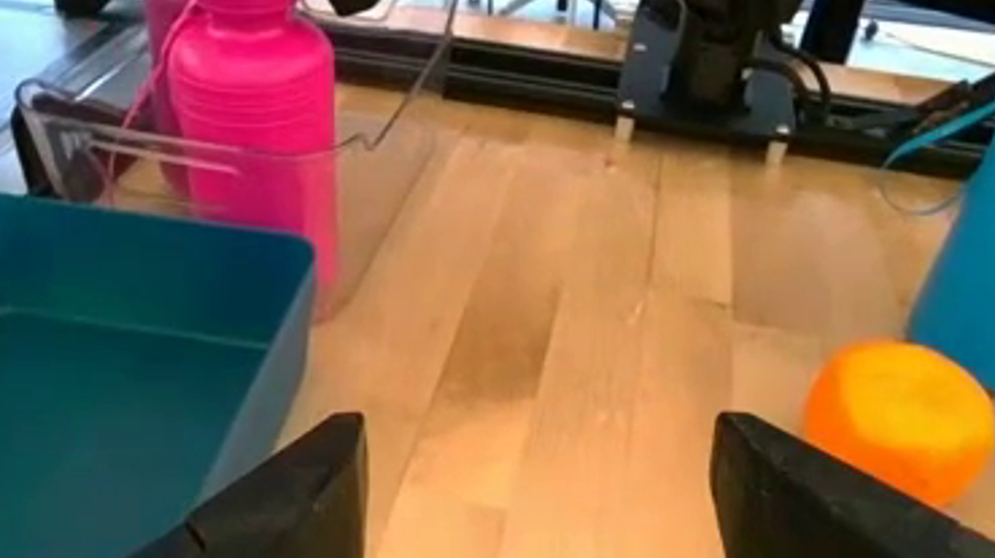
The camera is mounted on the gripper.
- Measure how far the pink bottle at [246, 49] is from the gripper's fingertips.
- 30.2 centimetres.
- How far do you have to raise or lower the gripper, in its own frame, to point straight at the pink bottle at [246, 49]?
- 2.9 centimetres up.
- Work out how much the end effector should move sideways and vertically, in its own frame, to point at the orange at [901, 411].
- 16.8 centimetres right, 10.4 centimetres down.
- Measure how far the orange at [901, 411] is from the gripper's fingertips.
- 29.0 centimetres.
